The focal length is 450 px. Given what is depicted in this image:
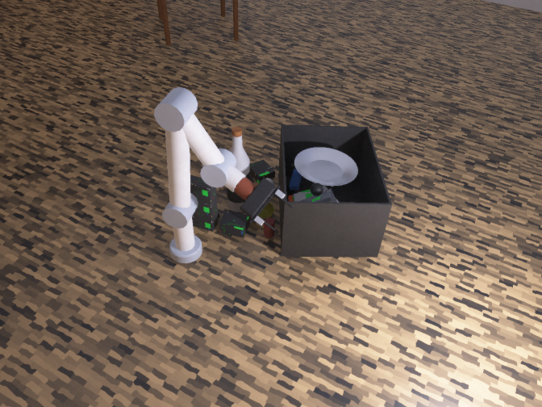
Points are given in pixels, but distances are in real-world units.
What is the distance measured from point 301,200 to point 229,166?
30.7cm

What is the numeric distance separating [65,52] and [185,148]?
168.3 centimetres

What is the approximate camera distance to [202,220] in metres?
1.440

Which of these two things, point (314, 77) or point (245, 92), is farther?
point (314, 77)

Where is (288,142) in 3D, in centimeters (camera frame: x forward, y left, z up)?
(158.1, -6.1, 21.3)

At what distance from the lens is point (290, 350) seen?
1153 millimetres

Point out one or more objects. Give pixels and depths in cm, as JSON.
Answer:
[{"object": "box", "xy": [261, 170], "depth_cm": 165.5}, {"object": "plate", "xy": [326, 166], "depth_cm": 147.5}]

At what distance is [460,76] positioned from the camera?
237.0cm

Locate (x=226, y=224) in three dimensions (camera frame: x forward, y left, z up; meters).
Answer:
(1.424, 0.140, -0.067)

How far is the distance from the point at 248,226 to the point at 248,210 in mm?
305

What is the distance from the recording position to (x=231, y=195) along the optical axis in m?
1.489

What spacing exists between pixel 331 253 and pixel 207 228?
1.313ft

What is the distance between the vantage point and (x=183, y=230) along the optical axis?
1290 mm

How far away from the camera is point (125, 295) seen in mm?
1267

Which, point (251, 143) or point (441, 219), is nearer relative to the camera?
point (441, 219)

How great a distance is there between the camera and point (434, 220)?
152.7cm

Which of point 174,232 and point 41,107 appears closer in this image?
point 174,232

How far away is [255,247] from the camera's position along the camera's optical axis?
4.635 feet
